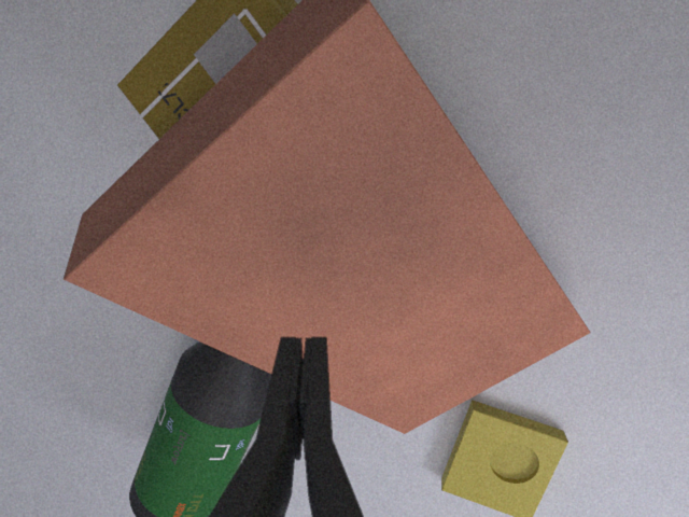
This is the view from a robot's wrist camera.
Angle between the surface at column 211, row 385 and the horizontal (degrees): 32°
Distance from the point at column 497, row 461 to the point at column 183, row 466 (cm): 21.8cm
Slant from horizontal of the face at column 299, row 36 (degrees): 52°
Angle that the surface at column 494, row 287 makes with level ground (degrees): 38°
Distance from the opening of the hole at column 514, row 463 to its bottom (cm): 0.4cm
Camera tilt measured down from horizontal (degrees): 72°
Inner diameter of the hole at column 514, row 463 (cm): 3.3cm
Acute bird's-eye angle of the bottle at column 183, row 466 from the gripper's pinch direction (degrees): 65°
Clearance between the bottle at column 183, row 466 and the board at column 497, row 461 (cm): 13.7cm
